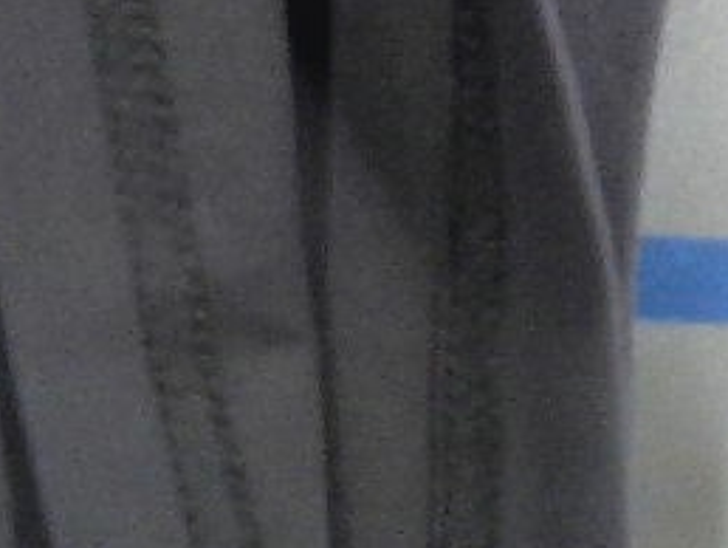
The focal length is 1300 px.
The depth at the surface at 554,413 is 0.140 m.
Looking through the camera, the surface at 297,134 is about 0.135 m away.
Of the surface at 55,216 and the surface at 672,351, the one with the larger depth is the surface at 672,351.
In this image, the depth of the surface at 12,408 is roughly 0.132 m.
